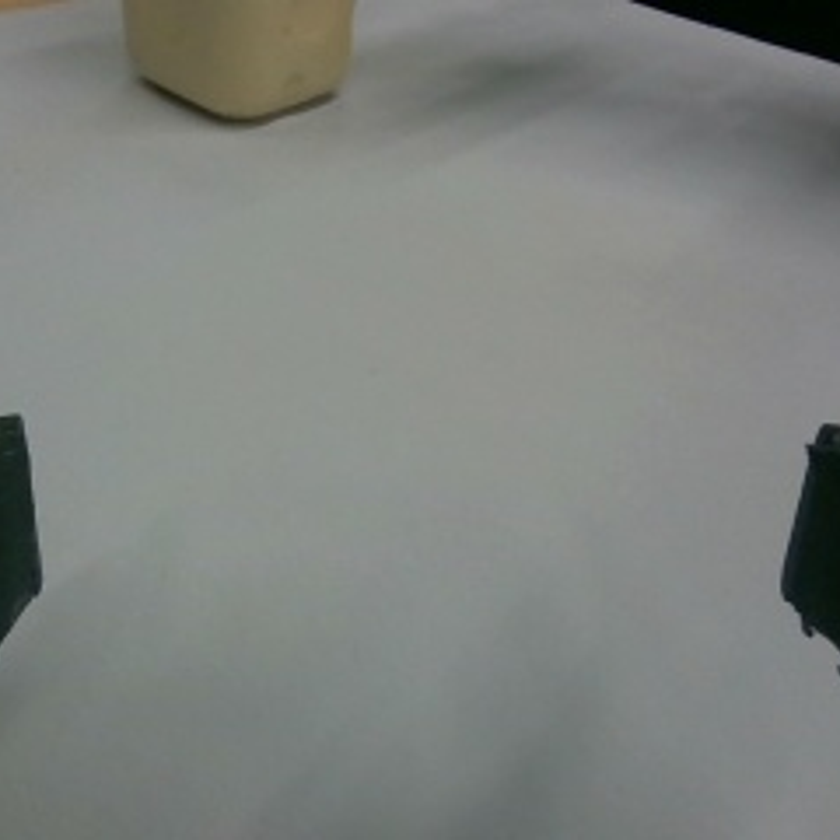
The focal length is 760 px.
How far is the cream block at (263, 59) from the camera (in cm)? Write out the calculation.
Actual size ≈ 9.5 cm
Opposite edges: (134, 59), (348, 59)
Size in the image = 348 − 134 = 214 px
Distance from the camera = focal length × actual size ÷ size in the image = 760 × 9.5 ÷ 214 = 33.7 cm
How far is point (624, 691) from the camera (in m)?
0.161
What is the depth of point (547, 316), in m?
0.255
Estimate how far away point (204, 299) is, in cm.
24.1
